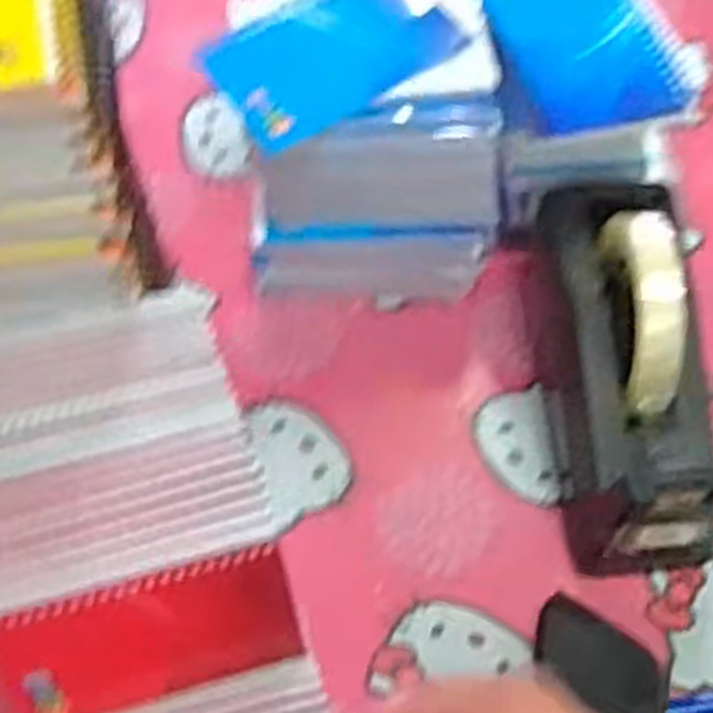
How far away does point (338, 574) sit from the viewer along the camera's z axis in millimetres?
575

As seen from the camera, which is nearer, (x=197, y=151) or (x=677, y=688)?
(x=677, y=688)

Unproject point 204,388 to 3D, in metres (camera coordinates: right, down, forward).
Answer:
(-0.068, 0.016, 0.478)

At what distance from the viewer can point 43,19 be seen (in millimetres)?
399

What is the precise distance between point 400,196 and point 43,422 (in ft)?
0.82

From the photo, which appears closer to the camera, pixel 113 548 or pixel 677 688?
pixel 113 548

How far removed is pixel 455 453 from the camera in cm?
61.8

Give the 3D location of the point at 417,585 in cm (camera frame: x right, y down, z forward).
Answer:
(3.4, 12.9, 57.2)

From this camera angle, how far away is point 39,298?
0.47 meters

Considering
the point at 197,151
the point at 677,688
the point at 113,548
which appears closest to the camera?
the point at 113,548

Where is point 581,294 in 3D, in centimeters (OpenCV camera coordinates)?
(12.0, -3.1, 56.1)

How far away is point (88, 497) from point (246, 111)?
225mm

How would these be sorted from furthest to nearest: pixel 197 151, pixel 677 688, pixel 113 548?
pixel 197 151 > pixel 677 688 > pixel 113 548

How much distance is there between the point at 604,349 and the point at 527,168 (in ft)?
0.40

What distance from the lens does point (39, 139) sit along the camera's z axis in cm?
40.1

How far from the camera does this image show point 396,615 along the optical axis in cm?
56.4

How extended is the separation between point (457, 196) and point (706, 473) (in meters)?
0.21

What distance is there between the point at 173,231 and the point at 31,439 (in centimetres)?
27.2

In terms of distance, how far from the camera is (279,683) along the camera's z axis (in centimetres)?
48.0

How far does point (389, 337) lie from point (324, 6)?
0.19 metres

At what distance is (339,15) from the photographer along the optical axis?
0.59m

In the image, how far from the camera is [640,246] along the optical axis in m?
0.53
